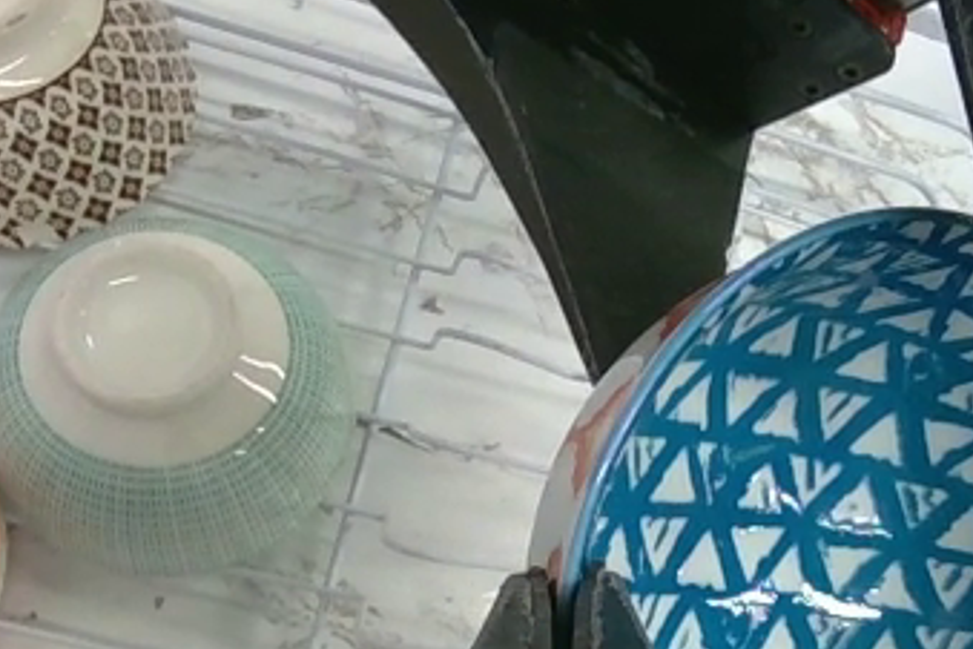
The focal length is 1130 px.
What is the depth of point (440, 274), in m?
0.385
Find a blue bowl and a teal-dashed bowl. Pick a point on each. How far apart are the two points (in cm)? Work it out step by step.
Blue bowl: at (891, 561), depth ≈ 21.6 cm
Teal-dashed bowl: at (107, 403), depth ≈ 29.4 cm
Difference in the image plane ≈ 18.7 cm
Depth difference = 29.4 - 21.6 = 7.8 cm
Straight-line distance = √(difference in the image plane² + depth difference²) = √(18.7² + 7.8²) = 20.3 cm
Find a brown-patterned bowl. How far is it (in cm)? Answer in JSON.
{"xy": [4, 73], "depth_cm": 31.7}
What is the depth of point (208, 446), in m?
0.305
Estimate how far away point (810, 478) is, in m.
0.211
